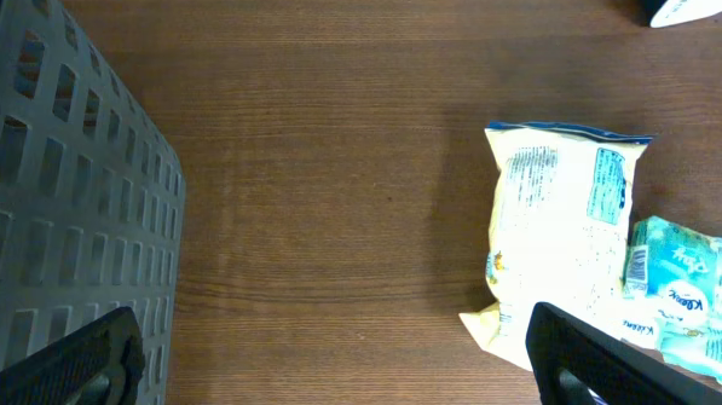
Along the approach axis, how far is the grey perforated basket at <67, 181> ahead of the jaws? Approx. 94 millimeters
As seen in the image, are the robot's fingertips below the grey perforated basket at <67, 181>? Yes
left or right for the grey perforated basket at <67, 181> Left
